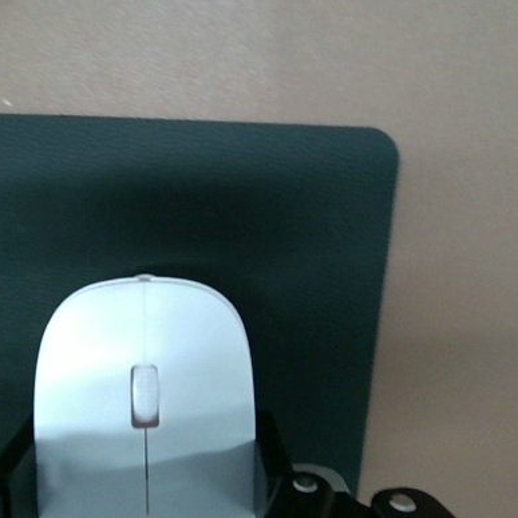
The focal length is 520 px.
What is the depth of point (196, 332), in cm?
14.2
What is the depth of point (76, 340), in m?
0.14
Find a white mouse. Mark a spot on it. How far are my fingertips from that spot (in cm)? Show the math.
Where the fingertips would meet: pixel (151, 434), depth ≈ 16.4 cm
White mouse: pixel (145, 427), depth ≈ 13.9 cm
Ahead = object depth - fingertip depth = 13.9 - 16.4 = -2.5 cm
Right of the fingertips ≈ 0.0 cm
Down from the fingertips ≈ -1.1 cm
Total distance = sqrt(ahead^2 + right^2 + down^2) = sqrt((-2.5)^2 + 0.0^2 + (-1.1)^2) = 2.7 cm
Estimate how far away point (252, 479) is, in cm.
14.2
